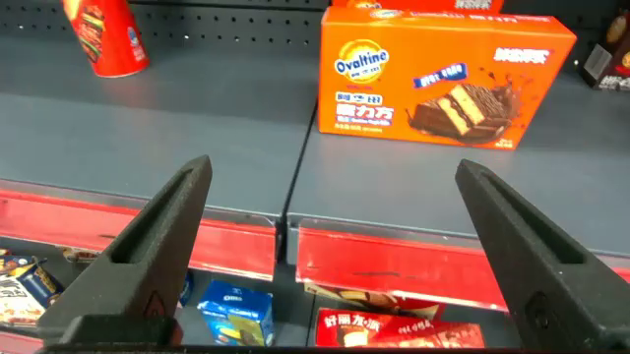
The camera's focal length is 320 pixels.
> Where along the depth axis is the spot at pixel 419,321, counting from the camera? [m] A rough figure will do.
0.47 m
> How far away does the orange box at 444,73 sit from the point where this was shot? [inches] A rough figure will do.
10 in
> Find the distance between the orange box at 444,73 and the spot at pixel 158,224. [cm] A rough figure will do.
24 cm
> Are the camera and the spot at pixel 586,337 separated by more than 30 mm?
yes
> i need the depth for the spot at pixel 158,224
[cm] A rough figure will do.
9 cm
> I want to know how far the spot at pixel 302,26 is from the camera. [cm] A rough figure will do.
43 cm
